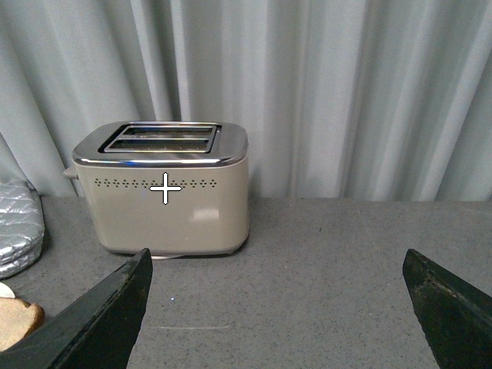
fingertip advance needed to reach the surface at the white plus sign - 11.4 inches
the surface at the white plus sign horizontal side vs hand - Left
